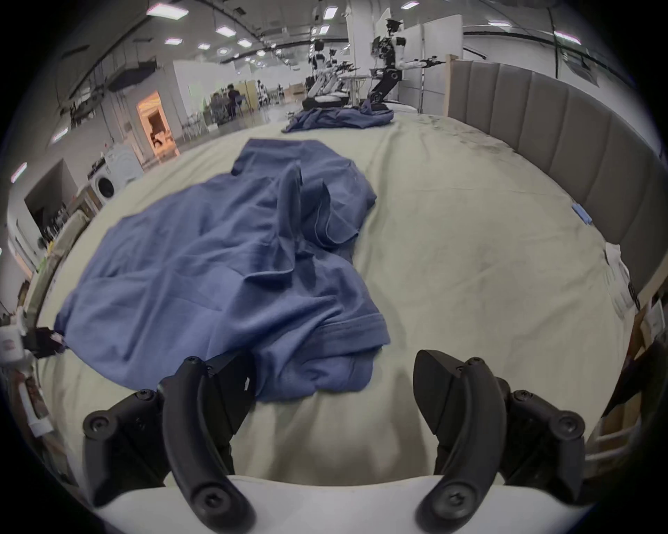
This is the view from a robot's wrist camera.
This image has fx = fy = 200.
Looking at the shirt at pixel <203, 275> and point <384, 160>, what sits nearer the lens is the shirt at pixel <203, 275>.
